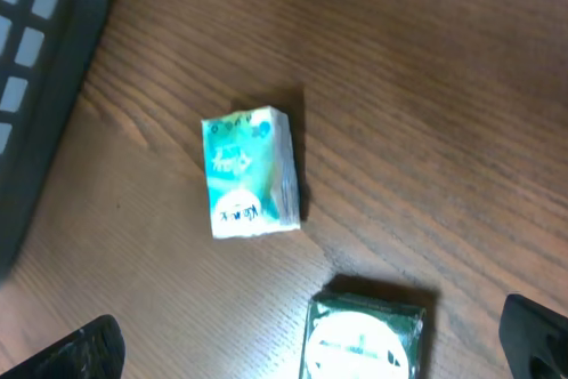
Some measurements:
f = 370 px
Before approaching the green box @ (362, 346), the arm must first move 1.3 inches to the right and 3.2 inches down.
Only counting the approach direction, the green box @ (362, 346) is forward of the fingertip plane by 3.0 inches.
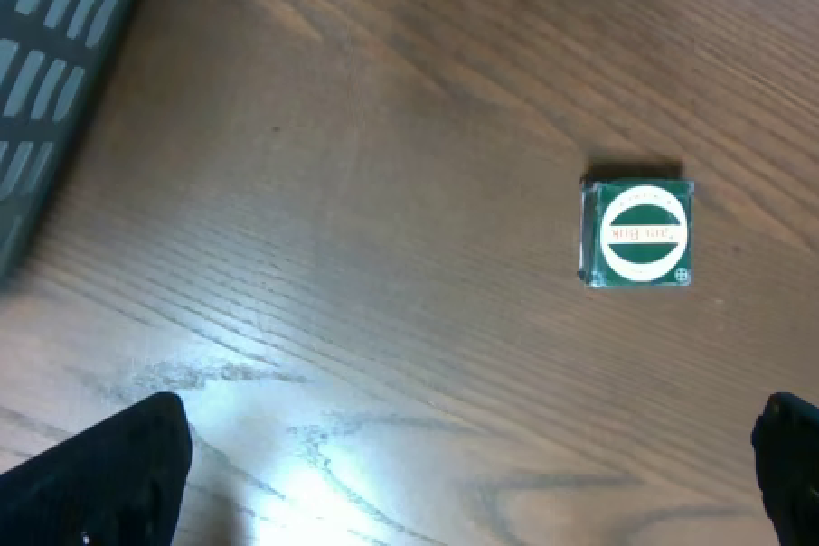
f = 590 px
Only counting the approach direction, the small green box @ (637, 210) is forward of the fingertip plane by 9.5 inches.
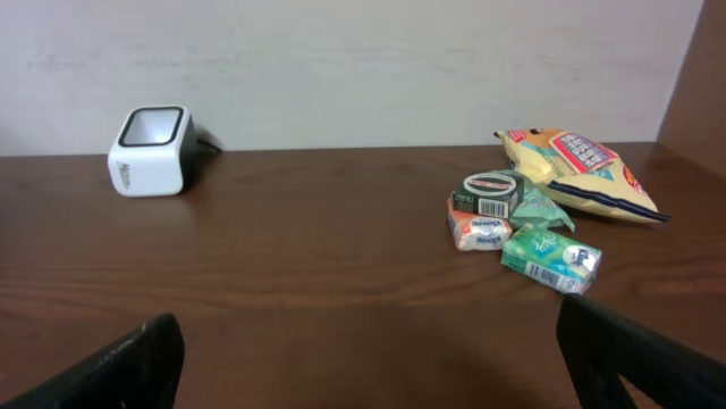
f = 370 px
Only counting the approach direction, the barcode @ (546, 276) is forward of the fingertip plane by 8.0 inches.
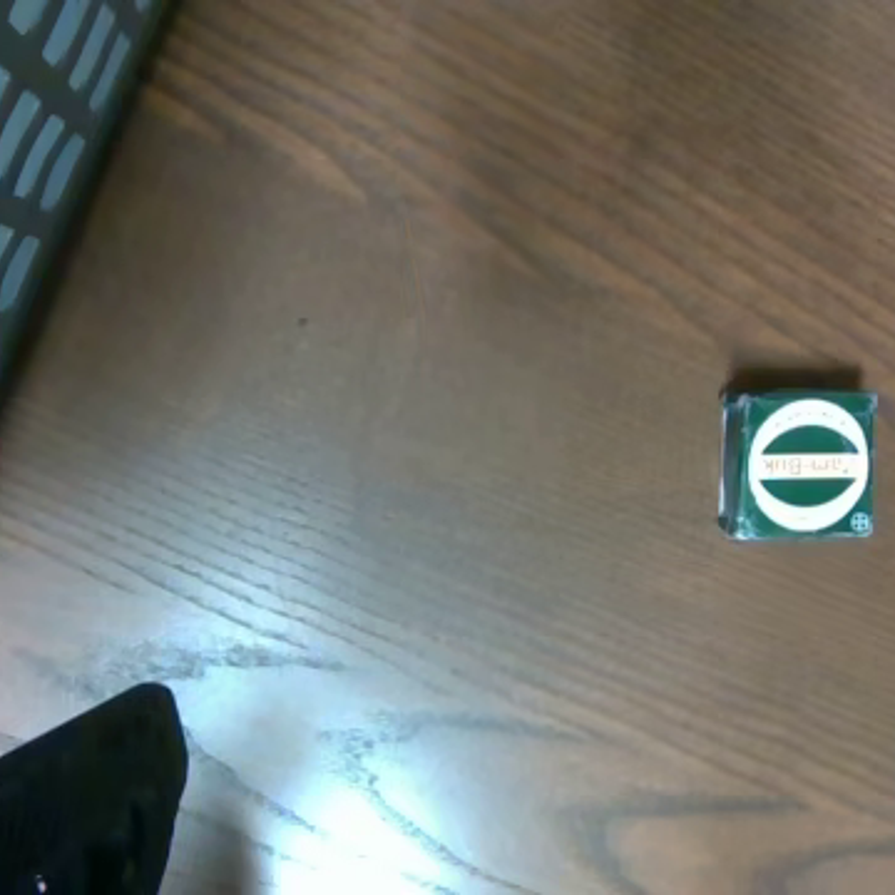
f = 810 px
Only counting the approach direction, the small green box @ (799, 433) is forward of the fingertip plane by 9.4 inches.
